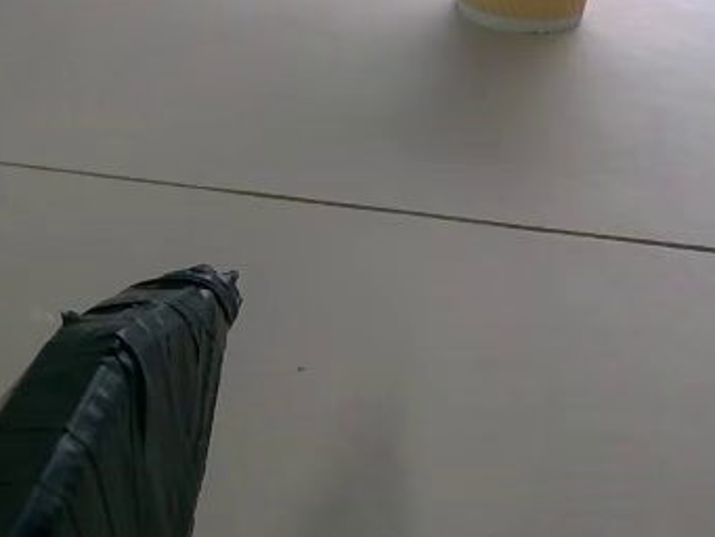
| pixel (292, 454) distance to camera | 6.2 inches. |
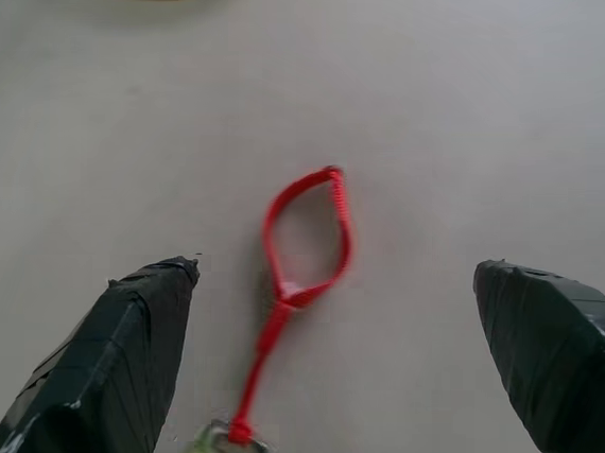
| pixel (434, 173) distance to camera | 5.9 inches. |
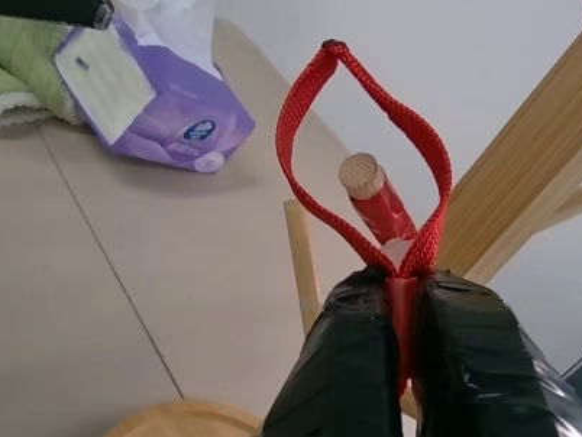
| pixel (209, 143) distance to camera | 17.2 inches. |
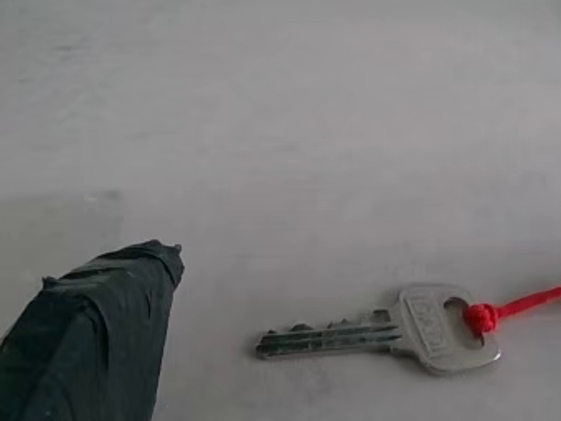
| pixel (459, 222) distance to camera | 6.7 inches. |
